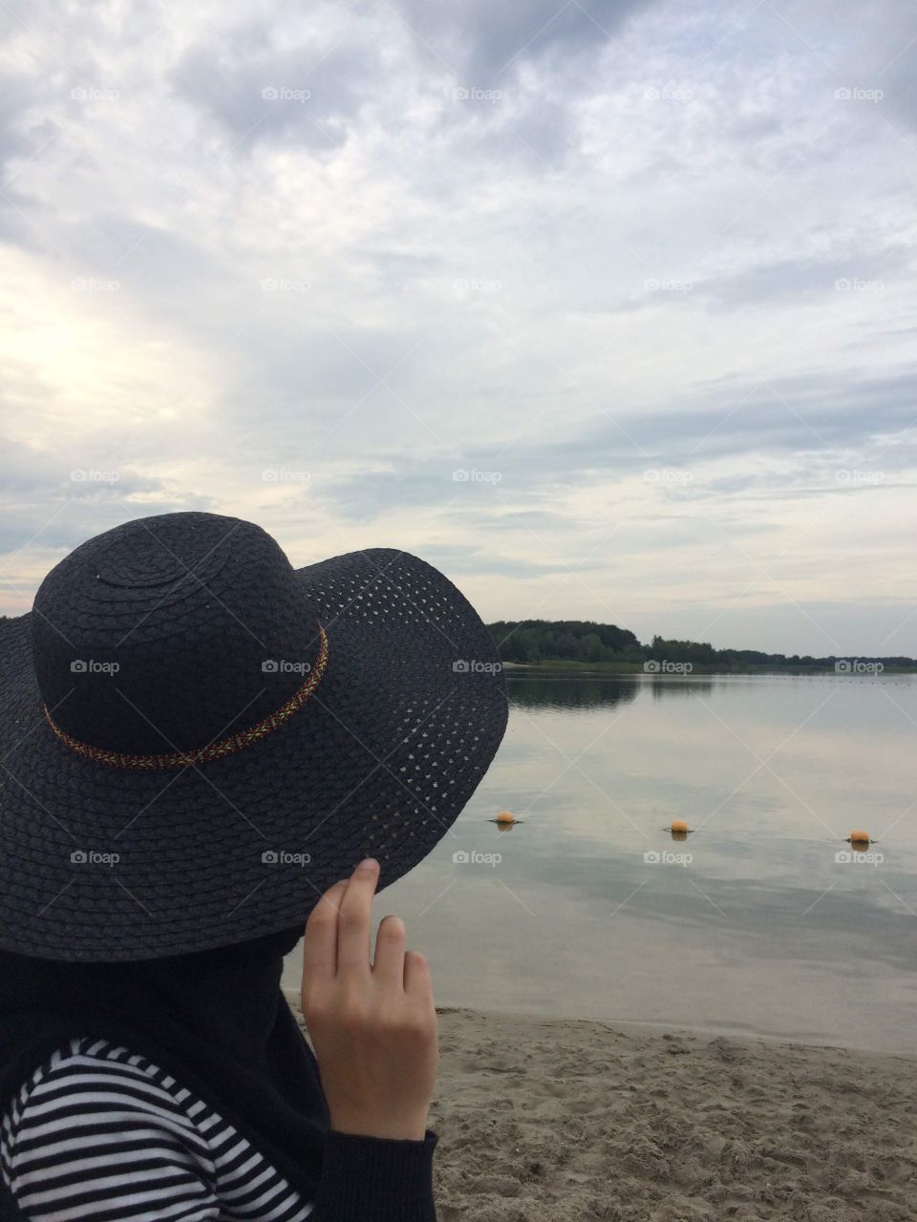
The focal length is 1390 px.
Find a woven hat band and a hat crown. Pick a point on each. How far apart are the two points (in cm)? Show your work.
Woven hat band: at (212, 747), depth ≈ 90.6 cm
Hat crown: at (169, 633), depth ≈ 89.5 cm
Difference in the image plane ≈ 7.8 cm
Depth difference = 90.6 - 89.5 = 1.1 cm
Distance = sqrt(difference in the image plane^2 + depth difference^2) = sqrt(7.8^2 + 1.1^2) = 7.9 cm
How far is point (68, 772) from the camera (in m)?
0.925
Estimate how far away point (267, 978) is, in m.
0.913
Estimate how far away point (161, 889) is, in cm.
86.6
